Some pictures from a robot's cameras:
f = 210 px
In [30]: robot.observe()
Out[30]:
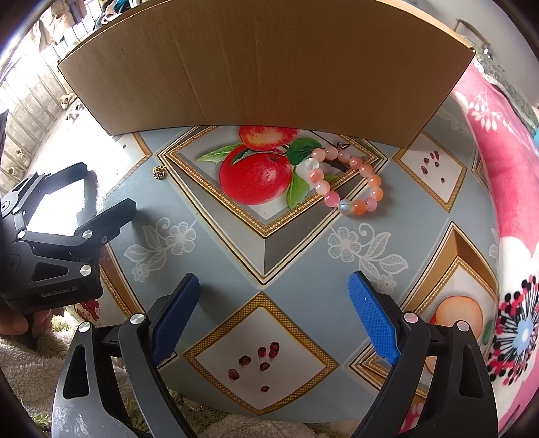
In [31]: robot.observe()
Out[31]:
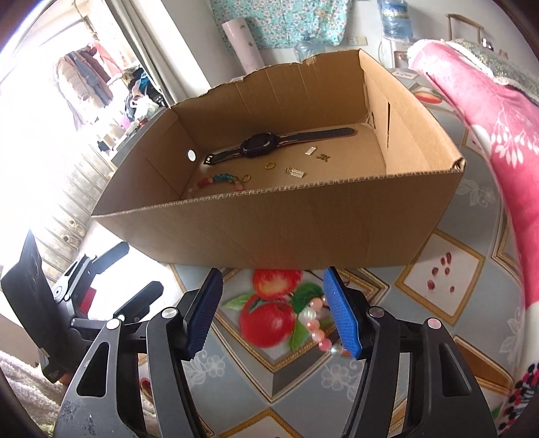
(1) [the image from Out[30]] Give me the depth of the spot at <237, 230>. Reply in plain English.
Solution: 12.5 centimeters or so.
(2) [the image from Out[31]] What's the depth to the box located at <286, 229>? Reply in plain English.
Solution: 10.7 centimeters from the camera.
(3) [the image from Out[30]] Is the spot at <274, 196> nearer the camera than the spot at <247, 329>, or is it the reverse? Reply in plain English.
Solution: Looks like the spot at <247, 329>.
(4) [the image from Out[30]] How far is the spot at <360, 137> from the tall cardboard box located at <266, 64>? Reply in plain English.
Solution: That's roughly 9.4 centimeters.
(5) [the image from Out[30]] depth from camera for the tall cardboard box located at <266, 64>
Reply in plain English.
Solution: I'd say 9.4 centimeters.
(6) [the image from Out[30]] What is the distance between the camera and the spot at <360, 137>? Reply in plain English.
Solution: I'd say 14.8 centimeters.
